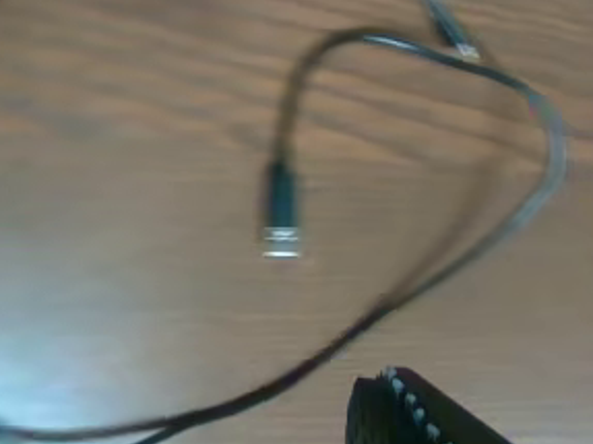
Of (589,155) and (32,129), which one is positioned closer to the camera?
(32,129)

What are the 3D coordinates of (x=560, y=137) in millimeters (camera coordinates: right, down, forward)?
(150, -50, 420)

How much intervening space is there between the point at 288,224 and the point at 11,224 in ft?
0.433

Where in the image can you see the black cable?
(284,201)

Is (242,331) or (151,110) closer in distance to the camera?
(151,110)

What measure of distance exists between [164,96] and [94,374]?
0.427ft

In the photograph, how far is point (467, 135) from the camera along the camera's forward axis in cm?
38.6

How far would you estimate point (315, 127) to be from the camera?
33.9 centimetres

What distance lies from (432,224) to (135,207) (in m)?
0.166

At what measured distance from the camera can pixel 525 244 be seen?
1.357ft

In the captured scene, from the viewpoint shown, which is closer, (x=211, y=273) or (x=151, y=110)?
(x=151, y=110)

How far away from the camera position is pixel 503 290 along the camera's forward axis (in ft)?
1.339

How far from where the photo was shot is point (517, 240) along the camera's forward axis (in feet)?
1.345

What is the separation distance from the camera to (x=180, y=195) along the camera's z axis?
0.307m

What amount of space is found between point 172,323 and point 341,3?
17.9 cm

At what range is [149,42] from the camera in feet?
0.960

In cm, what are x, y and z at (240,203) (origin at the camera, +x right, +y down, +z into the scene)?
(-2.8, -0.9, 32.3)

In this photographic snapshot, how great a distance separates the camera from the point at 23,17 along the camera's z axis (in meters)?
0.264
